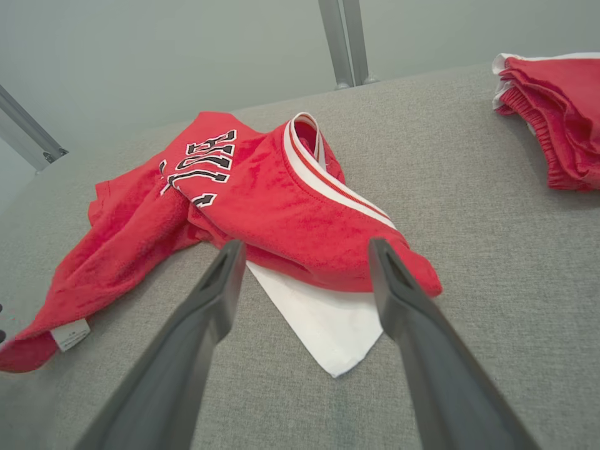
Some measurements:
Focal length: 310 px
Q1. Of the spot at pixel column 357, row 303 and the spot at pixel column 352, row 175, which lies nearer to the camera?
A1. That's the spot at pixel column 357, row 303.

Q2. what is distance of the spot at pixel column 22, row 319 to the camera
Answer in inches.
A2. Maybe 12.2 in.

Q3. The spot at pixel column 241, row 204: less than 4.3 in from camera? Yes or no?
A3. no

Q4. How far back from the lens is the spot at pixel column 423, row 320? Answer in inches.
A4. About 2.9 in from the camera.

Q5. Farther one, the spot at pixel column 502, row 137 or the spot at pixel column 562, row 195?
A5. That's the spot at pixel column 502, row 137.

Q6. Can you estimate how far the spot at pixel column 357, row 303 is from the spot at pixel column 352, row 175? Answer in inches.
A6. It's about 5.0 in.

